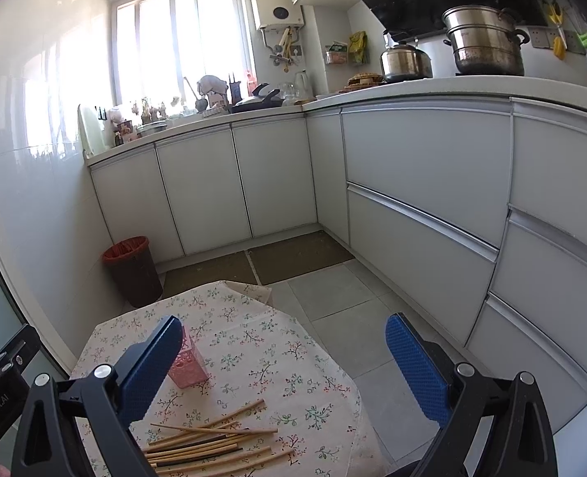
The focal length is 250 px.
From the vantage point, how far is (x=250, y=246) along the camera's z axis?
1.476 metres

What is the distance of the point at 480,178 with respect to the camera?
43.4 centimetres

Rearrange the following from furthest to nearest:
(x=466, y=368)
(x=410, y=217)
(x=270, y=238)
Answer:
(x=270, y=238)
(x=410, y=217)
(x=466, y=368)

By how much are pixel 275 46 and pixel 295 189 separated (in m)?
1.117

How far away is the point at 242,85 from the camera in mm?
1592

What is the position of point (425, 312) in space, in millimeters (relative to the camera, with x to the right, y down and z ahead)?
(469, 257, 783)

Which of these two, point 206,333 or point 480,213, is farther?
point 206,333

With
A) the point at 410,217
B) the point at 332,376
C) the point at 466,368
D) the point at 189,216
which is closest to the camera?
the point at 466,368

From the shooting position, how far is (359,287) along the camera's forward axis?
104.4 centimetres

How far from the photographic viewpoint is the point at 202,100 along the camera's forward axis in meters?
1.544

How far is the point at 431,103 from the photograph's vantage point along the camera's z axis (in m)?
0.500

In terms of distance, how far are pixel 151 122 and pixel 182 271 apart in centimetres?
109.2

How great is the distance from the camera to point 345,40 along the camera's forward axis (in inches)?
52.23

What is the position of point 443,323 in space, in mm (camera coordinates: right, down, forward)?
(469, 257, 654)

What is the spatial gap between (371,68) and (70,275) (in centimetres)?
196.9

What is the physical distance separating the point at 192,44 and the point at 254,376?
2.104 metres

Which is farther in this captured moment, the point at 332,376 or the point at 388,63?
the point at 388,63

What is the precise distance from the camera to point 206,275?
1295mm

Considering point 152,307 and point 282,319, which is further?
point 152,307

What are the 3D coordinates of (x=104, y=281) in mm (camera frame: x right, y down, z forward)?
(-918, 201, 971)

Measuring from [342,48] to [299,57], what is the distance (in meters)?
0.427

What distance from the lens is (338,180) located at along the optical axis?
1.132 meters

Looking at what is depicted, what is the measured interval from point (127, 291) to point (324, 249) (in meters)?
1.068
